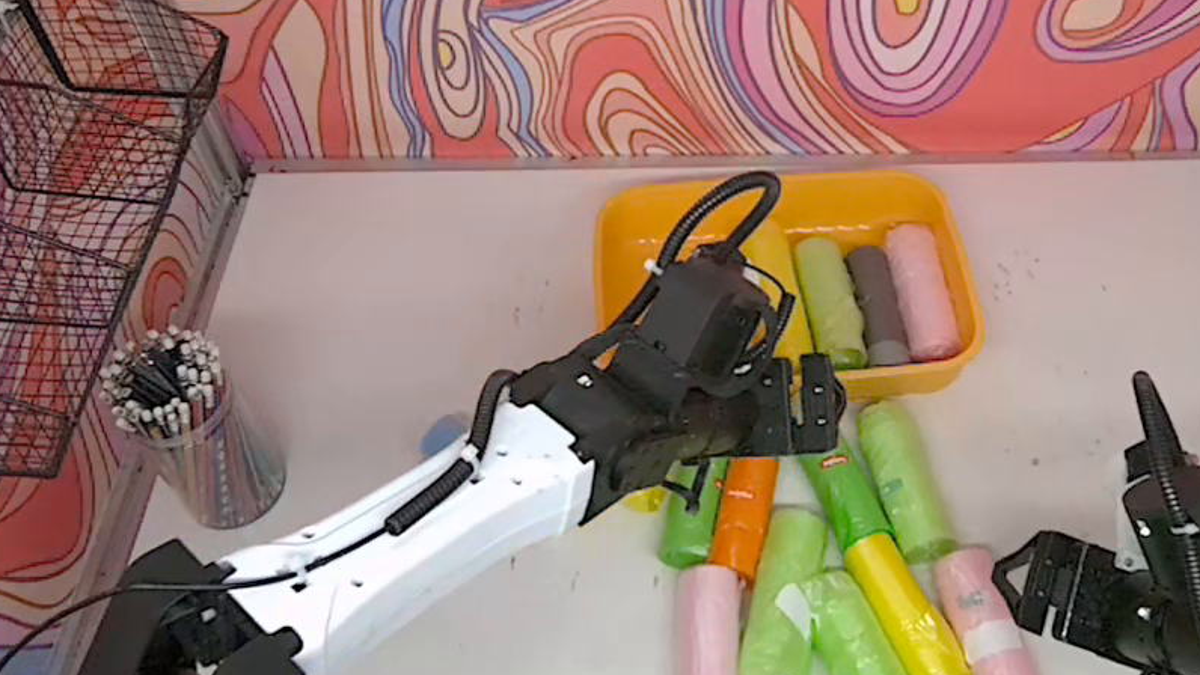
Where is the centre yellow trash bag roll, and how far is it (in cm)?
(900, 606), 87.2 cm
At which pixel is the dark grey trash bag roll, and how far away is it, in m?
(873, 287), 1.068 m
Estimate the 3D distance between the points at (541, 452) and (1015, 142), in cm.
86.2
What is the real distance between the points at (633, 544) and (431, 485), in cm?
44.1
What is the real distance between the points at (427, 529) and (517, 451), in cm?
6.4
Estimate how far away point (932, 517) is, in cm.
93.4
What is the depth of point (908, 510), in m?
0.914
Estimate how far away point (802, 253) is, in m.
1.095
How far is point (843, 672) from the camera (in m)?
0.842
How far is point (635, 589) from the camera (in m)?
0.915
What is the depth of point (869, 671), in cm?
83.3
